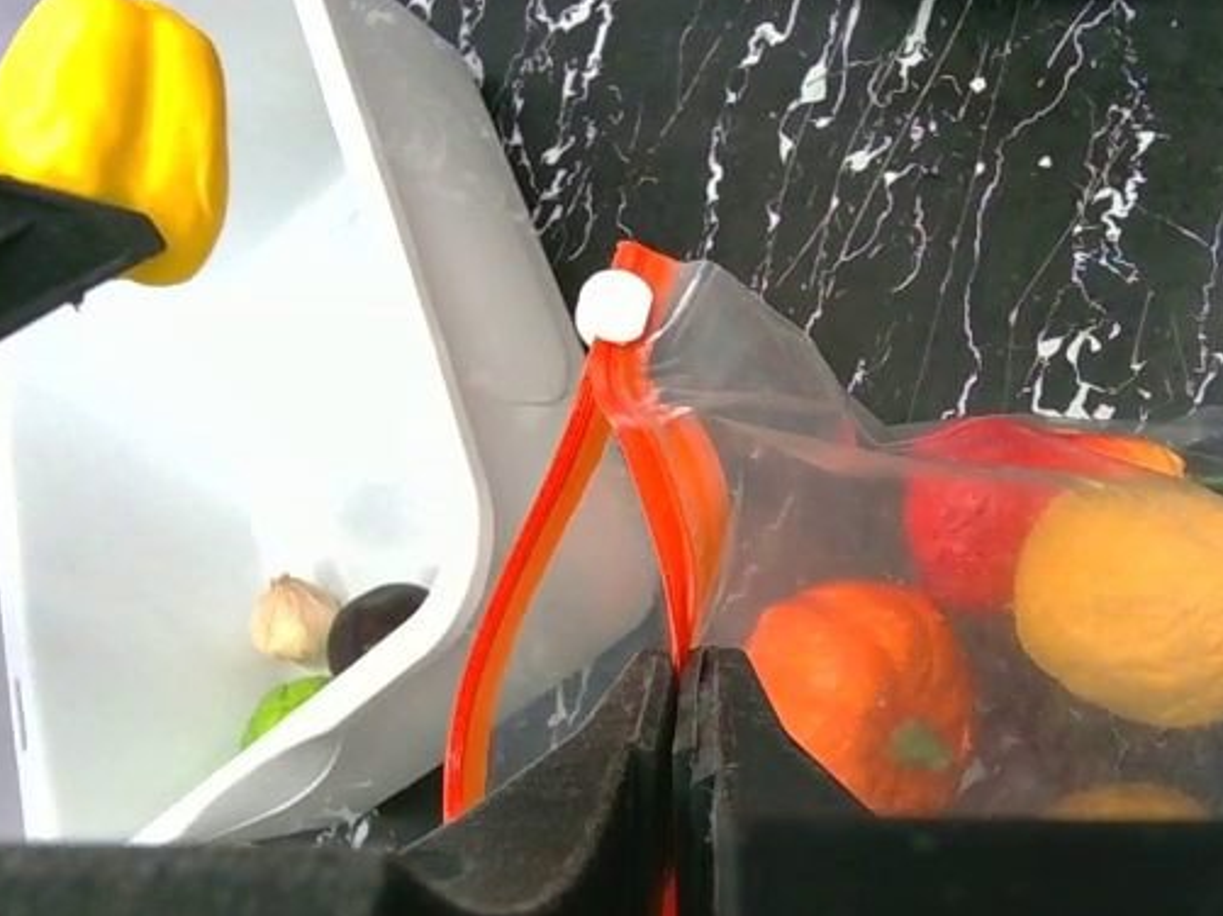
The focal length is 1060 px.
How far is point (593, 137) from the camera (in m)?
0.540
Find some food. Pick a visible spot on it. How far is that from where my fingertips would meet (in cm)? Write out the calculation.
Where the fingertips would meet: pixel (680, 669), depth: about 14.9 cm
Food: pixel (103, 123), depth: about 31.4 cm
Forward = object depth - fingertip depth = 31.4 - 14.9 = 16.5 cm
Right of the fingertips: about -18.3 cm
Down from the fingertips: about -14.4 cm
Straight-line distance = sqrt(forward^2 + right^2 + down^2) = sqrt(16.5^2 + (-18.3)^2 + (-14.4)^2) = 28.5 cm
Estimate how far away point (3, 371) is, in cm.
55.4
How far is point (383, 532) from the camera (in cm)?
58.4
